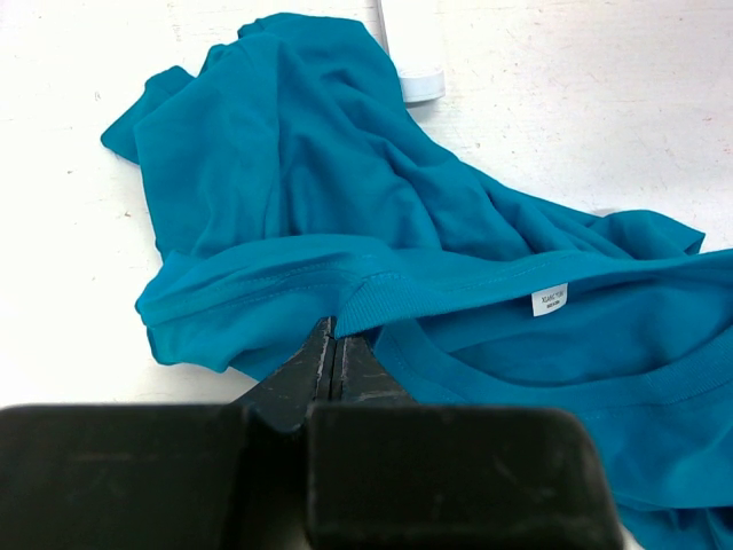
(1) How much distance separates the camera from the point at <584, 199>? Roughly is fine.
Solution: Roughly 27 cm.
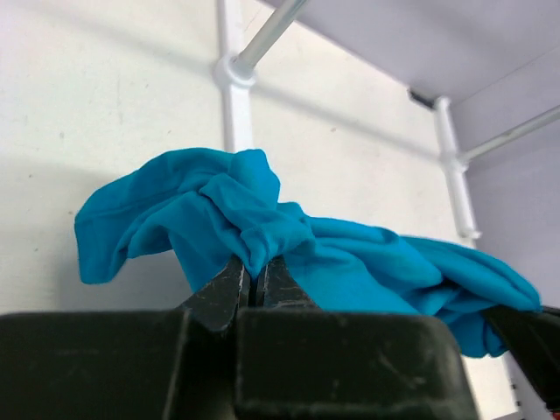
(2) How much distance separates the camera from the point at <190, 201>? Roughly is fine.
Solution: Roughly 16 cm.
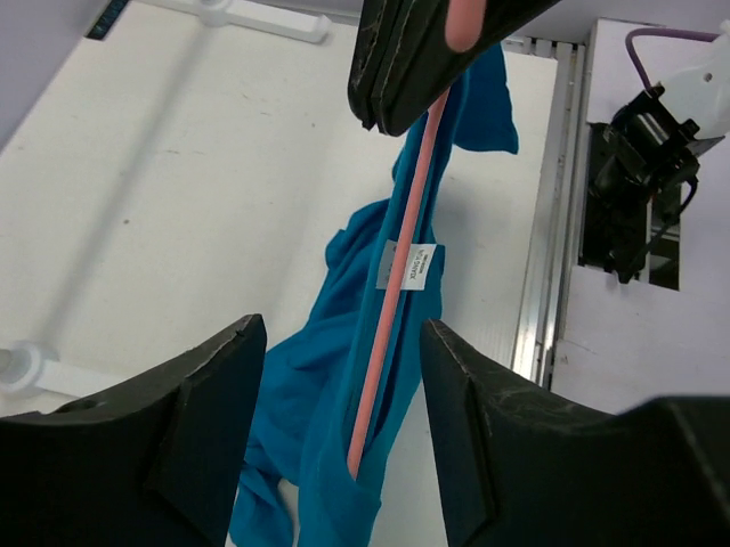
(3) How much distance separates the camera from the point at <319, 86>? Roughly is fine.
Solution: Roughly 63 cm.
